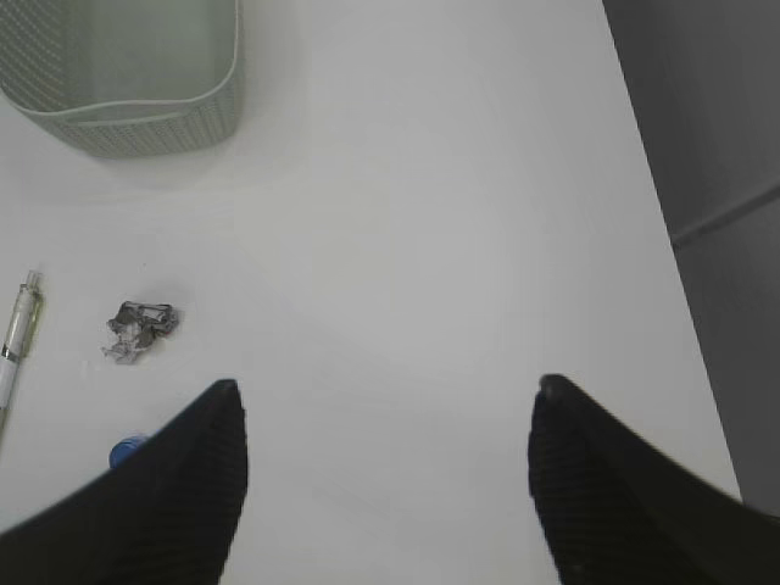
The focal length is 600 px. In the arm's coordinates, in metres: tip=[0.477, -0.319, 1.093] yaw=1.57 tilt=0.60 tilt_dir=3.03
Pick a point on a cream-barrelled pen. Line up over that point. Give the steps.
Cream-barrelled pen: pixel (28, 301)
Spot straight below the gripper: (346, 377)
Offset right in the picture ≈ -0.219 m
Offset up in the picture ≈ 0.054 m
Picture right, in the arm's axes = (cos(yaw), sin(yaw)) = (cos(1.57), sin(1.57)) = (0.001, 1.000)
Picture up, in the arm's axes = (-sin(yaw), cos(yaw)) = (-1.000, 0.001)
Move = offset right * picture right + offset up * picture up = -0.219 * (0.001, 1.000) + 0.054 * (-1.000, 0.001) = (-0.054, -0.219) m
New position = tip + move = (0.477, -0.319) + (-0.054, -0.219) = (0.423, -0.538) m
Distance to move = sqrt((-0.054)^2 + (-0.219)^2) = 0.226 m
Lined up before the move (within 0.02 m)? 0.226 >= 0.02, so no
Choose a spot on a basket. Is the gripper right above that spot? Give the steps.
Basket: pixel (126, 78)
Spot straight below the gripper: (346, 377)
Offset right in the picture ≈ -0.173 m
Offset up in the picture ≈ 0.233 m
Picture right, in the arm's axes = (cos(yaw), sin(yaw)) = (cos(1.57), sin(1.57)) = (0.001, 1.000)
Picture up, in the arm's axes = (-sin(yaw), cos(yaw)) = (-1.000, 0.001)
Move = offset right * picture right + offset up * picture up = -0.173 * (0.001, 1.000) + 0.233 * (-1.000, 0.001) = (-0.233, -0.173) m
New position = tip + move = (0.477, -0.319) + (-0.233, -0.173) = (0.244, -0.492) m
Distance to move = sqrt((-0.233)^2 + (-0.173)^2) = 0.290 m
Lined up (within 0.02 m)? 0.290 >= 0.02, so no
